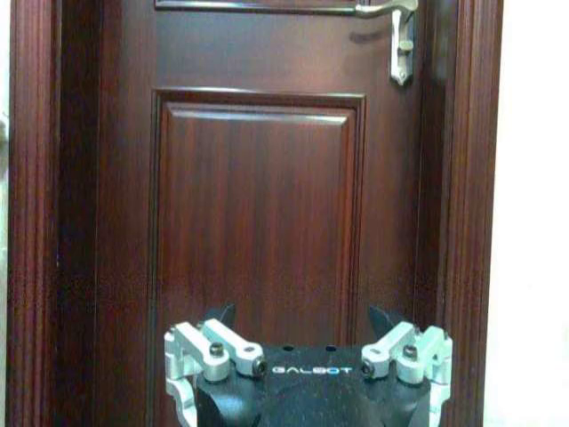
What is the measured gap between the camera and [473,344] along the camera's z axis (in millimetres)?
476

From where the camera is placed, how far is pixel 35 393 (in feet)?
1.667

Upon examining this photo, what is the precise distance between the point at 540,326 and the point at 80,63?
2.979 feet

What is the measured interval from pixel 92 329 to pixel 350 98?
652 mm

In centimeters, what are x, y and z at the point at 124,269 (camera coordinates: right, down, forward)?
(-35.2, 8.4, 61.4)

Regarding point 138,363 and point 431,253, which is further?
point 138,363

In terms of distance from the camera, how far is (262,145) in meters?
0.605

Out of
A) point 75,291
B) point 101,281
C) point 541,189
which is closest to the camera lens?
point 541,189

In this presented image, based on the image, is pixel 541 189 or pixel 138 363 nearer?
pixel 541 189

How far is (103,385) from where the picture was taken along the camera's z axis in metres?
0.617

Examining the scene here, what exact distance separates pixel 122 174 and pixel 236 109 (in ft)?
0.861

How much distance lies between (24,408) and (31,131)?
364 mm

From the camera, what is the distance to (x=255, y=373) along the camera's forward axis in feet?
0.409

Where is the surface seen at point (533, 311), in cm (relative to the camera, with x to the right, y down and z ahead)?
(41.3, 12.1, 49.0)

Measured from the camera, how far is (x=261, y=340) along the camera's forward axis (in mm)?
613

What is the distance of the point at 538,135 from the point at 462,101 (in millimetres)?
138

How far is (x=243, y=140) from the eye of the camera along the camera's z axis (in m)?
0.607

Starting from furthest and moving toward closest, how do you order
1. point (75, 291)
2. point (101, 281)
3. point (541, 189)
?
point (101, 281) → point (75, 291) → point (541, 189)

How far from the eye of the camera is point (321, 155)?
0.602 m

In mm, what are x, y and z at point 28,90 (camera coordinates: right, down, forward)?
(-455, -165, 504)

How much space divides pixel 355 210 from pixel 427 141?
168 millimetres

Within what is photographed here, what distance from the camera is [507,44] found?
490 mm

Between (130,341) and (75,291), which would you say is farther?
(130,341)
